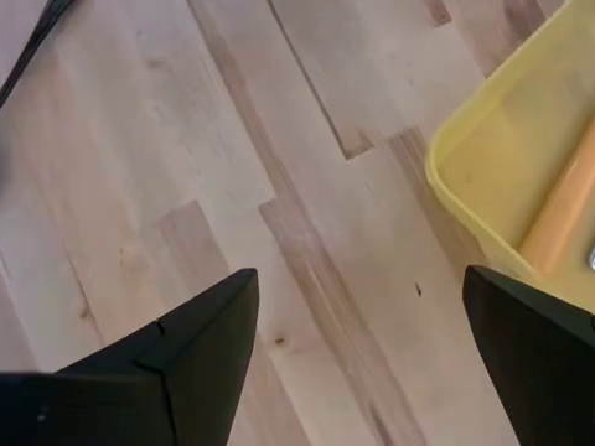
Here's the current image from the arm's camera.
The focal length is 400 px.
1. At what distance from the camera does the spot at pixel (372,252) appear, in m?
0.221 m
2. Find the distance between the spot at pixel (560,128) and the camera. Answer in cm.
20.3 cm
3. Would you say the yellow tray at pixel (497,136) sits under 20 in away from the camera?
Yes
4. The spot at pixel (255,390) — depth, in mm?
231 mm
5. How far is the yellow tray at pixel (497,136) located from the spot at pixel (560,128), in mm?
33 mm
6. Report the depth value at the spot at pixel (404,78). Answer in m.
0.220 m
